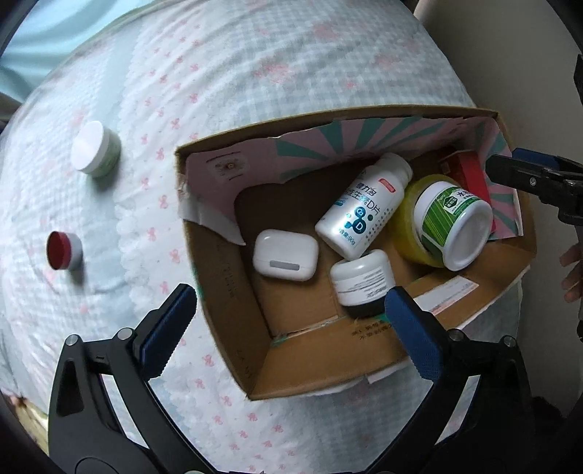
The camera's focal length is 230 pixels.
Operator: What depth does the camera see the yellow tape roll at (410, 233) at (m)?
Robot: 0.189 m.
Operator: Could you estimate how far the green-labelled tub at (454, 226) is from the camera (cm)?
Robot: 14.2 cm.
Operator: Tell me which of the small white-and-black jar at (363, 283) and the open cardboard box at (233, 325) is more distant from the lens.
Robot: The small white-and-black jar.
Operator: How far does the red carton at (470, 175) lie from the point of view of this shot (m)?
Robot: 0.192 m.
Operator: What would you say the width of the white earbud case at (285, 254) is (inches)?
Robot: 2.3 in.
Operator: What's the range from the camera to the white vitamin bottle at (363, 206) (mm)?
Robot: 178 mm.
